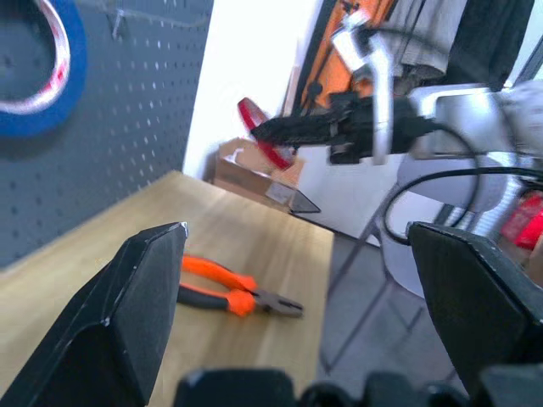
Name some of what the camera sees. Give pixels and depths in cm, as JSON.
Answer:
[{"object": "cardboard box", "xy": [254, 175], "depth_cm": 105.8}]

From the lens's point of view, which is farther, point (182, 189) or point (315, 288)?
point (182, 189)

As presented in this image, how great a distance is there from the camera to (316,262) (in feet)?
1.504

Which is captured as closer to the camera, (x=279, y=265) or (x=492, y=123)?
(x=492, y=123)

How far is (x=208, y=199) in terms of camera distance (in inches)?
20.53

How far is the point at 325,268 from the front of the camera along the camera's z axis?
1.481ft

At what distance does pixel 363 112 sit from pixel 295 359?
22.9 centimetres

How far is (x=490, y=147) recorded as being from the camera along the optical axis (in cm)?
28.3

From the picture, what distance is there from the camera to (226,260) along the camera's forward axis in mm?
406

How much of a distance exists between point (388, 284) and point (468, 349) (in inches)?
35.12

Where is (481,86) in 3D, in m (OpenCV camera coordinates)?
(0.181, -0.103, 0.283)

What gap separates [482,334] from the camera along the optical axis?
0.070 meters

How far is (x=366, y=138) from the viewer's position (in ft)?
0.911

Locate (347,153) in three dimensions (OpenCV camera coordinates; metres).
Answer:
(0.068, -0.046, 0.295)

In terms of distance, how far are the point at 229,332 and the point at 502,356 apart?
279mm

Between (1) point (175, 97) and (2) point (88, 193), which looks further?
(1) point (175, 97)

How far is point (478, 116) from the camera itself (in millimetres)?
277

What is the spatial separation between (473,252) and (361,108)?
218mm
